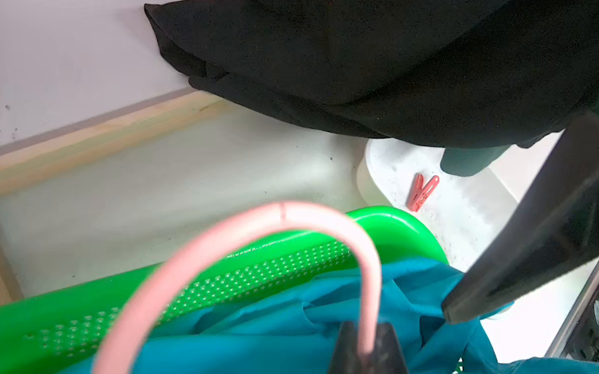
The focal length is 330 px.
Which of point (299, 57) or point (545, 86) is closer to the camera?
point (545, 86)

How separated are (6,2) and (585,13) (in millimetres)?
569

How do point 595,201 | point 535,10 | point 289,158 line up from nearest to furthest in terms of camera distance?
1. point 595,201
2. point 535,10
3. point 289,158

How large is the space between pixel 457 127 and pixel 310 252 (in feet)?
0.553

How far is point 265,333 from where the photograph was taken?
0.928ft

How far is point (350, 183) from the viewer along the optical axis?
1.405ft

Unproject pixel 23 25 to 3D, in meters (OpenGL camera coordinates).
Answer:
(-0.296, 0.169, -0.411)

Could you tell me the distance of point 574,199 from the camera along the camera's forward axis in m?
0.088

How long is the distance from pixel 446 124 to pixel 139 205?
0.307 meters

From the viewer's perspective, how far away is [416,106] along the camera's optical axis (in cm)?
29.2

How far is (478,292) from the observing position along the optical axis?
0.103 meters

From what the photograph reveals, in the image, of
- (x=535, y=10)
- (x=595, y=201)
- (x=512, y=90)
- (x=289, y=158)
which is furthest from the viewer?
(x=289, y=158)

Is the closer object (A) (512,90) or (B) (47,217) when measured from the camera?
(A) (512,90)

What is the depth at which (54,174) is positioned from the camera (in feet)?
1.157

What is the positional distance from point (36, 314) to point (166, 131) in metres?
0.203

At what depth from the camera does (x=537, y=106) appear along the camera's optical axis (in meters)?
0.225

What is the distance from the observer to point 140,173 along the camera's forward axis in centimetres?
37.7

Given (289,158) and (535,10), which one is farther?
(289,158)

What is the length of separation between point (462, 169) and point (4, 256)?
1.367 ft

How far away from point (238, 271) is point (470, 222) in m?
0.328

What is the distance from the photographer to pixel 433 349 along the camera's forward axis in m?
0.276

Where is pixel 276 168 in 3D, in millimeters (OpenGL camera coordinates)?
(-24, 23, -412)

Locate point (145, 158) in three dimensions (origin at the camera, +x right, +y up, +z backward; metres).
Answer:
(-0.157, 0.030, -0.383)
